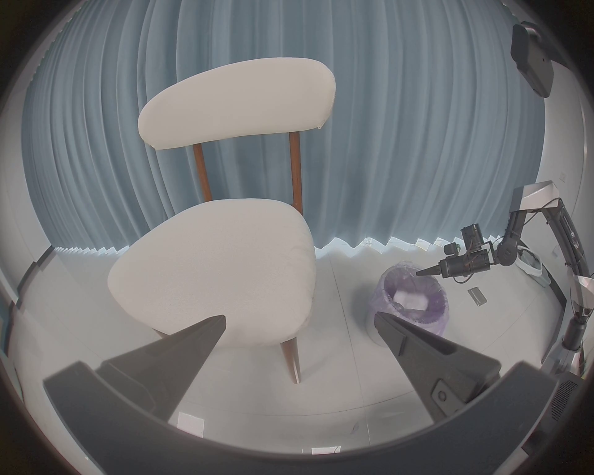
What's the distance to point <336, 380> from the camera position?
A) 246 millimetres B) 403 millimetres
Answer: B
For this image, determine the depth of point <238, 100>.
A) 2008 millimetres B) 1015 millimetres C) 259 millimetres D) 513 millimetres
Answer: C
Please report the distance between the lens and point <182, 252>.
A) 140 millimetres B) 257 millimetres
Answer: B
Can you tell how far point <307, 203> is from the camera?
A) 800 millimetres B) 478 millimetres
Answer: A
Which one is closer to the lens, point <201, 183> or point <364, 204>, in this image?
A) point <364, 204> B) point <201, 183>
Answer: B
Tell me the distance from the camera to point <407, 282>.
A) 455 millimetres B) 754 millimetres
Answer: A
